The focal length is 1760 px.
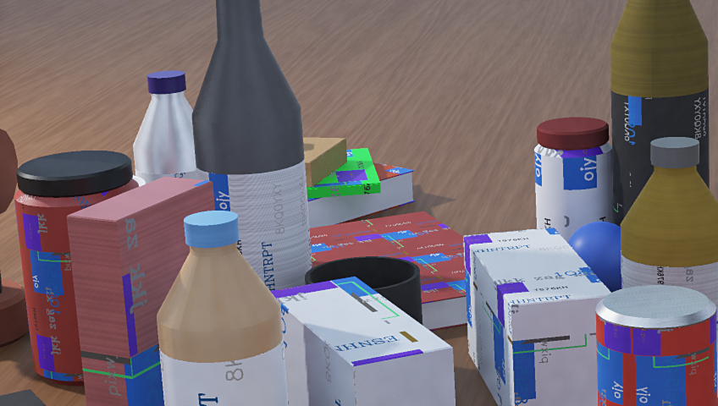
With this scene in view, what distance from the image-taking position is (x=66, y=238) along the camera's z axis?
1211 millimetres

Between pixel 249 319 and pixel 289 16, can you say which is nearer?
pixel 249 319

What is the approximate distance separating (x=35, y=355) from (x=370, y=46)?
1.32 meters

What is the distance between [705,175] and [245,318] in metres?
0.55

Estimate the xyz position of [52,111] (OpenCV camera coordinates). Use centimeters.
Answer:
(-38.3, -11.5, 219.7)

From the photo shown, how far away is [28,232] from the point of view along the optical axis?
122.3 cm

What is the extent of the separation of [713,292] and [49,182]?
1.483ft

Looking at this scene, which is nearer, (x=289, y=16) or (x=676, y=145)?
(x=676, y=145)

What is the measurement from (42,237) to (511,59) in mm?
1228

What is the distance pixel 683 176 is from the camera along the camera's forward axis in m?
1.09

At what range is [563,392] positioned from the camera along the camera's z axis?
1105mm

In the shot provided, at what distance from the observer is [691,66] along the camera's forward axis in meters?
1.35

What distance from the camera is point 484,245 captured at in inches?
47.70

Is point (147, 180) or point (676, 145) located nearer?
point (676, 145)

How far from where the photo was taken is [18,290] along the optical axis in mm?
1357

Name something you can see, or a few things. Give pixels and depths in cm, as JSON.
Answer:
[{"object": "jar", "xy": [573, 174], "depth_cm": 140.1}, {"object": "bottle", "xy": [220, 324], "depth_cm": 95.8}]

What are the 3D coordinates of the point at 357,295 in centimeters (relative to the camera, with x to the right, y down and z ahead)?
(-0.1, 5.8, 110.0)

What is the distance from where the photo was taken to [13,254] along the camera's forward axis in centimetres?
158.3
